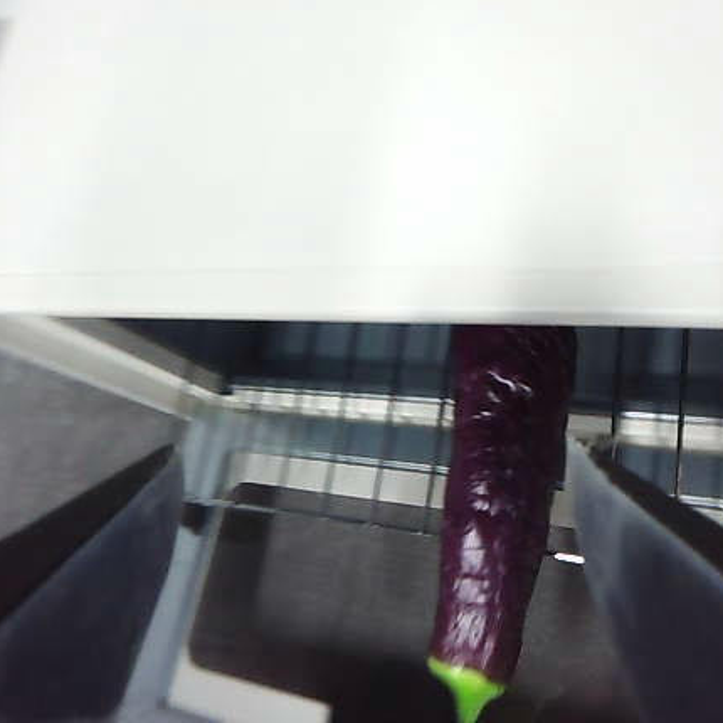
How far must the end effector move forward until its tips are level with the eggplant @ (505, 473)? 101 millimeters
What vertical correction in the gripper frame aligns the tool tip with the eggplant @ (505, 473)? 67 millimeters down
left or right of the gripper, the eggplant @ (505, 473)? right
